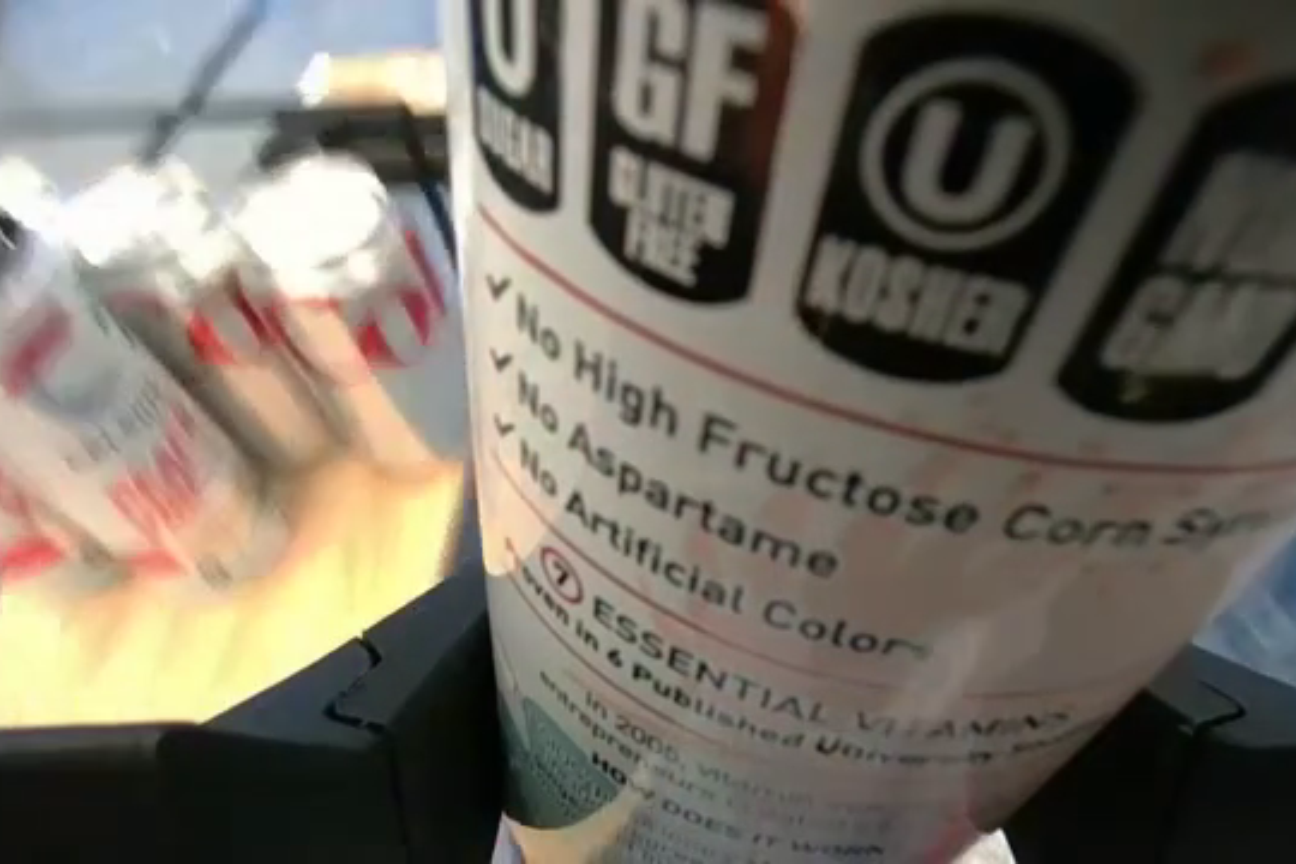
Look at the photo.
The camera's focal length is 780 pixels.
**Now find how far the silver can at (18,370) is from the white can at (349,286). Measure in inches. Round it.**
~4 in

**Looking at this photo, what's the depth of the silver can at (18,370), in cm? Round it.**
Roughly 22 cm.

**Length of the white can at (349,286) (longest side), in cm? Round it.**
I'd guess 14 cm.

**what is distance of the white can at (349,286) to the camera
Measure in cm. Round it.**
28 cm or so.

